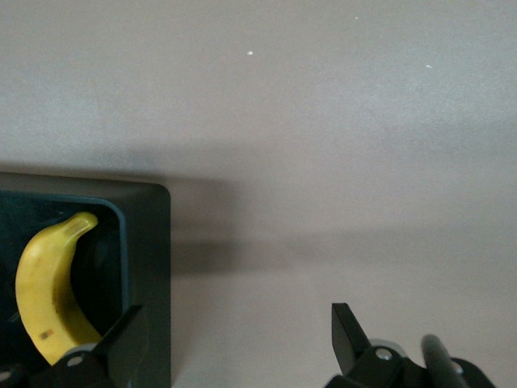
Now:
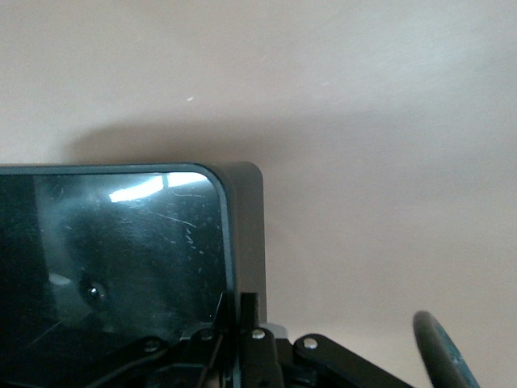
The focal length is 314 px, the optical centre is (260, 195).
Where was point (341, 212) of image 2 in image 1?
[404, 233]
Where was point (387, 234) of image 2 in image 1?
[455, 269]
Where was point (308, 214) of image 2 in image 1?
[363, 228]
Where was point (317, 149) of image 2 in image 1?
[392, 147]
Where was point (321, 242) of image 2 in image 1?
[371, 265]
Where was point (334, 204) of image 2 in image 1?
[398, 220]
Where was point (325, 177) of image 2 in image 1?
[394, 185]
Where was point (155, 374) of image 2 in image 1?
on the gripper
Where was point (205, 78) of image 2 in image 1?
[271, 30]
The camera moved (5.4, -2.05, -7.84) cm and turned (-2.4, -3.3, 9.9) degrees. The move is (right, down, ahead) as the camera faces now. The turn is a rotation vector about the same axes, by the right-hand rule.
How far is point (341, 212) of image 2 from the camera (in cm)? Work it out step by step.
Same point in image 1: (404, 233)
Lens distortion: small
With the camera's turn undone = (404, 233) rotated by (2.4, 3.3, -9.9) degrees = (429, 193)
Disparity in x = 429 - 341 = 88 px
Pixels from centre = 429 - 260 = 169 px
Depth = (focal length · move right - pixels from centre · move ahead) / disparity = (314 · 5.4 - 169 · (-7.84)) / 88 = (1695.6 - (-1324.96)) / 88 = 3020.56 / 88 = 34.3 cm
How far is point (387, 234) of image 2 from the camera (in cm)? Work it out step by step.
Same point in image 1: (455, 269)
Lens distortion: small
With the camera's turn undone = (455, 269) rotated by (2.4, 3.3, -9.9) degrees = (489, 221)
Disparity in x = 489 - 387 = 102 px
Pixels from centre = 489 - 260 = 229 px
Depth = (focal length · move right - pixels from centre · move ahead) / disparity = (314 · 5.4 - 229 · (-7.84)) / 102 = (1695.6 - (-1795.36)) / 102 = 3490.96 / 102 = 34.2 cm
